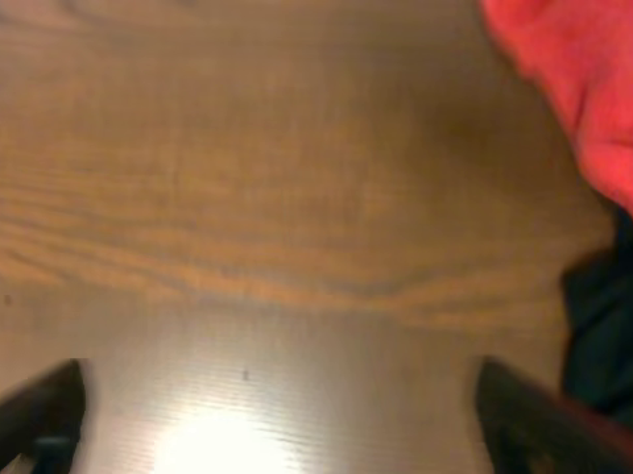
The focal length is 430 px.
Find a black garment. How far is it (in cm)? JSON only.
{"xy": [631, 374], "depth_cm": 24.5}
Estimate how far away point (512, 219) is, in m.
0.283
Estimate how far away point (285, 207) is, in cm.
31.1
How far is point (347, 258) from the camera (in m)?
0.299
